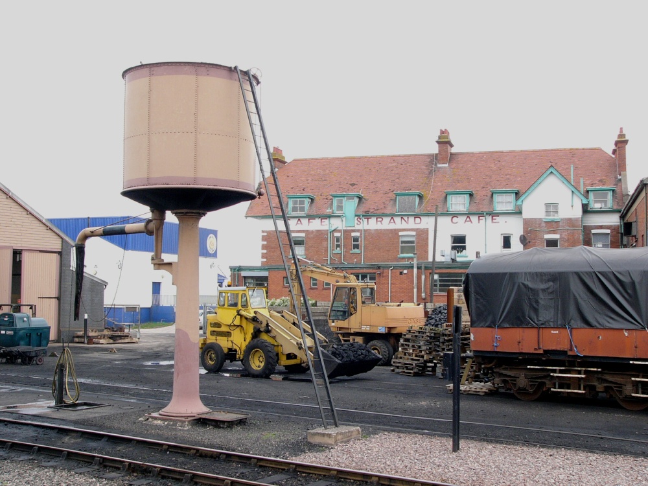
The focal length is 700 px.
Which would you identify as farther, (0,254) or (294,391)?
(0,254)

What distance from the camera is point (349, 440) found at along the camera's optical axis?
11453 millimetres

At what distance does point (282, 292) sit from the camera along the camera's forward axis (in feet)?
162

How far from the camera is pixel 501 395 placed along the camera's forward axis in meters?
17.8

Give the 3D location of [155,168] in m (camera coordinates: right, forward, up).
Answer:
(-3.05, 12.65, 1.36)

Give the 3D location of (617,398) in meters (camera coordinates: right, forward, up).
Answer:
(6.58, 15.62, -3.49)

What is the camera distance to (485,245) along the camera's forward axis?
46844mm

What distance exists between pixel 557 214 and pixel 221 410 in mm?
35269

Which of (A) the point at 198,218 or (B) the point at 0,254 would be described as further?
(B) the point at 0,254

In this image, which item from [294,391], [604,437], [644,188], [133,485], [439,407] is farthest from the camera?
[644,188]

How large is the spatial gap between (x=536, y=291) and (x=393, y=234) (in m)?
31.8

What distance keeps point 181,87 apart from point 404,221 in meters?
36.4

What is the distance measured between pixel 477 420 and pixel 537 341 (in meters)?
3.28

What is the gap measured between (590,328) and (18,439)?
11937 mm

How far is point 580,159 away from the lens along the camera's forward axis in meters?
48.1

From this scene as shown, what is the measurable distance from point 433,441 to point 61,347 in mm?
25129

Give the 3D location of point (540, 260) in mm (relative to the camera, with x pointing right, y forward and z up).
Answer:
(5223, 16781, -414)

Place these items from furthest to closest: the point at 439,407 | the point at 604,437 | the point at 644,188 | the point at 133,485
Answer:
the point at 644,188 → the point at 439,407 → the point at 604,437 → the point at 133,485

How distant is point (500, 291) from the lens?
16953mm

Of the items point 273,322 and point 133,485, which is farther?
point 273,322

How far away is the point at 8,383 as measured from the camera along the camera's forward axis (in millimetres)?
19469

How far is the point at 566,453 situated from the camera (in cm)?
1067

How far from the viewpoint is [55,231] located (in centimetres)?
3359
